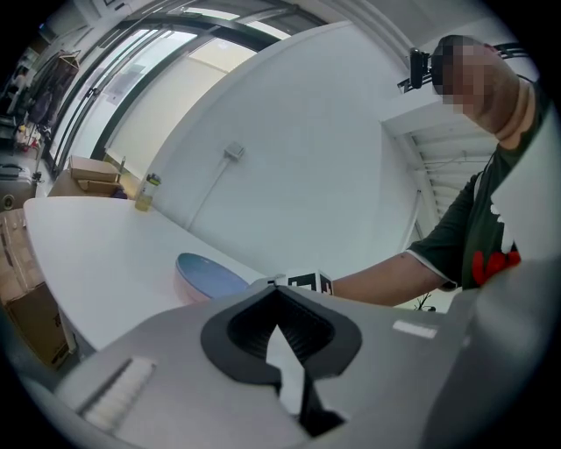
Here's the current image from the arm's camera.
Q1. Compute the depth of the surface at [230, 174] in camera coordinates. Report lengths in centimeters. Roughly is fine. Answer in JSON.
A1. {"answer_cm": 67}

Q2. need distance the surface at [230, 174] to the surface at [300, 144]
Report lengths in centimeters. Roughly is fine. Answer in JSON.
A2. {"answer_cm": 46}

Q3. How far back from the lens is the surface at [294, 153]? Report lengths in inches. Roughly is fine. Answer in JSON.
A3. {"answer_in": 29}

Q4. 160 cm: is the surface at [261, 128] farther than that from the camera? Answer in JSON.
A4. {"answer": false}

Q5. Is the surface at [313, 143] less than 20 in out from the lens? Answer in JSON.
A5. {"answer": false}

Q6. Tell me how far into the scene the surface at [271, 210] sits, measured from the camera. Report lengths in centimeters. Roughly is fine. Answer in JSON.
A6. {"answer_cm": 76}

